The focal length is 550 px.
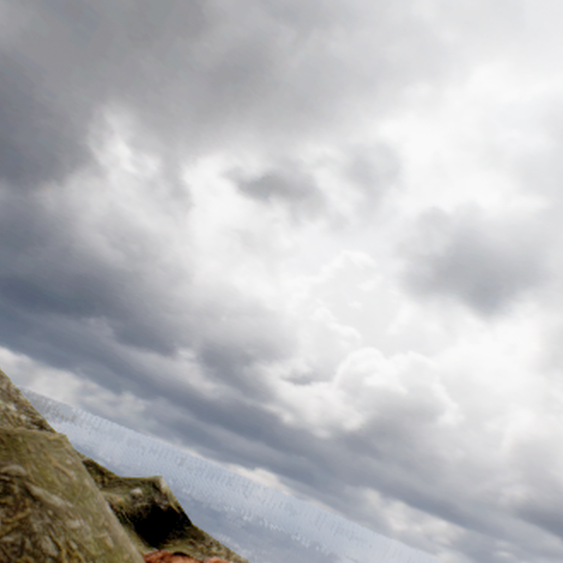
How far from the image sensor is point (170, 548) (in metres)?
41.9

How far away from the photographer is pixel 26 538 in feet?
71.2

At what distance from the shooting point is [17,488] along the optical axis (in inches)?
926

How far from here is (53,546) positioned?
2236cm

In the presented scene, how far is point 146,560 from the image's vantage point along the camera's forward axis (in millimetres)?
31301

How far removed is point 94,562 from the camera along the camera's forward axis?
24.0 m

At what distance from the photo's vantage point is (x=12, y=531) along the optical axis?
2156 cm

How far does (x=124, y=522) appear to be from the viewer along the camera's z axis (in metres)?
40.9

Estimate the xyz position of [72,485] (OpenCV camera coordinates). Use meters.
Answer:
(-10.85, 10.61, 27.12)

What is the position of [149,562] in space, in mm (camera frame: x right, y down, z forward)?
(-7847, 16619, 30947)

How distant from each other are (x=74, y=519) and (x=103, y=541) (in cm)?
201

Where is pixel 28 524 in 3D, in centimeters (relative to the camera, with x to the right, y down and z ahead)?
(-1086, 1045, 2223)

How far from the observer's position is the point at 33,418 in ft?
178

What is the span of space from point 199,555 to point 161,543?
3154mm
